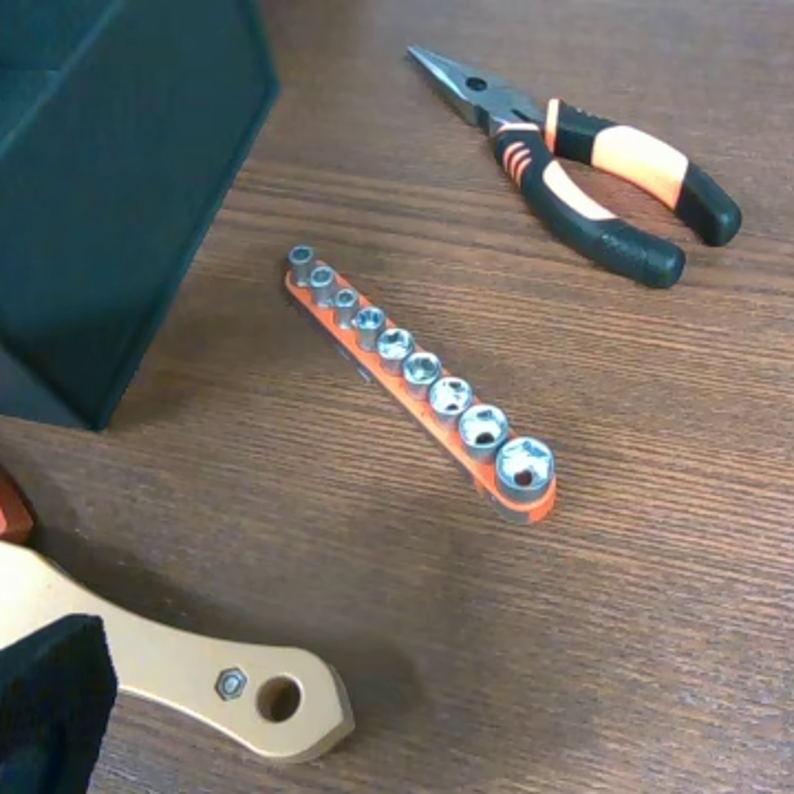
Relative to the end effector, the pliers seen at x=532, y=133 falls on the right.
Relative to the end effector, the orange socket rail seen at x=521, y=510 falls on the right.
The remaining forward travel before the fingers are even with the orange socket rail seen at x=521, y=510 is 95 mm.
